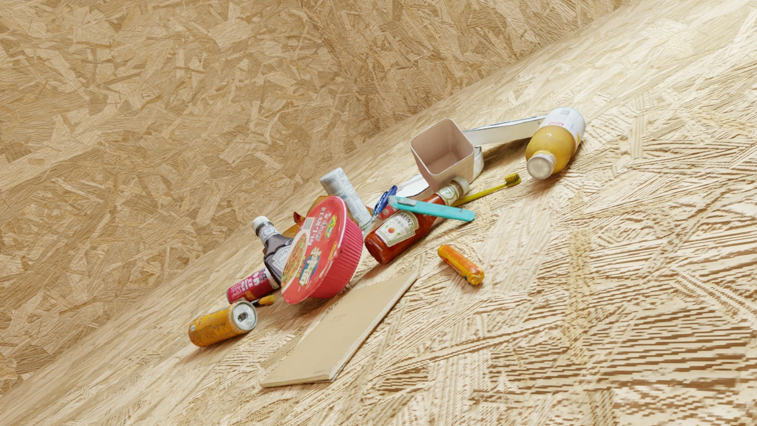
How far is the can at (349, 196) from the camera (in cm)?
122.8
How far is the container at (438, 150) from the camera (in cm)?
97.8
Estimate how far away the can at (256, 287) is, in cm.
117.5
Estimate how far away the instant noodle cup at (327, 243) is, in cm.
90.6
